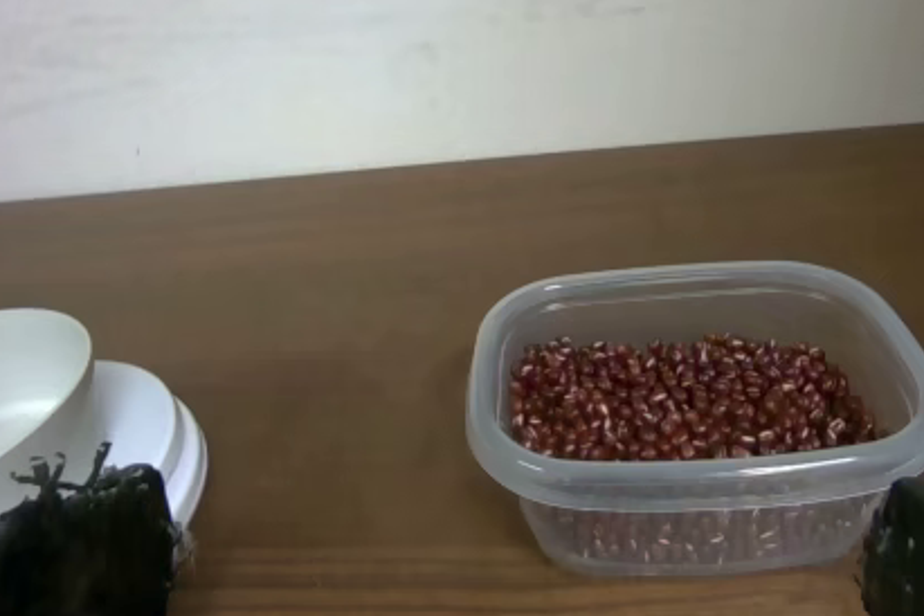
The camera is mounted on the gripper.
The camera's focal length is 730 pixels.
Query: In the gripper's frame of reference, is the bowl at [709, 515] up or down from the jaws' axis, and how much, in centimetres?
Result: 10.7 centimetres down.
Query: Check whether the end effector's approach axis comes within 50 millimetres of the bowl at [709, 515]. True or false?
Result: False.
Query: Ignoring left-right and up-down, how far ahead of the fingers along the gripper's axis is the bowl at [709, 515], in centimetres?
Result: 10.6 centimetres forward.
